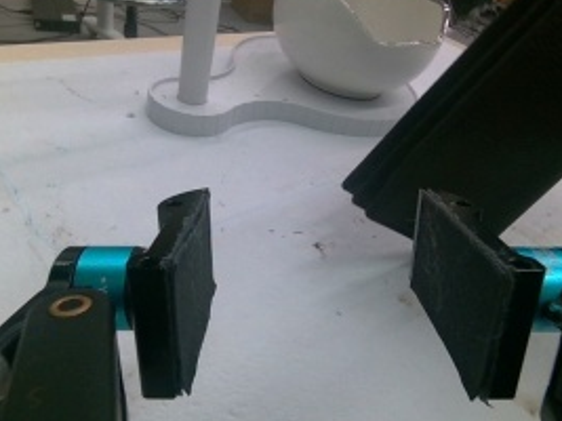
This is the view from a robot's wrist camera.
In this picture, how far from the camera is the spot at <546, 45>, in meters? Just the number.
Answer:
0.175
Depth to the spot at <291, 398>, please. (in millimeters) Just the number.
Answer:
171
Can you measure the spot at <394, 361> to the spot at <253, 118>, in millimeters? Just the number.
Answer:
205
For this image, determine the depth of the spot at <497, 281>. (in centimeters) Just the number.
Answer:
7.4
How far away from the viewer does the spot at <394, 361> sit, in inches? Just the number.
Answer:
7.7
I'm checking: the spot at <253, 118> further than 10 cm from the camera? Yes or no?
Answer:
yes
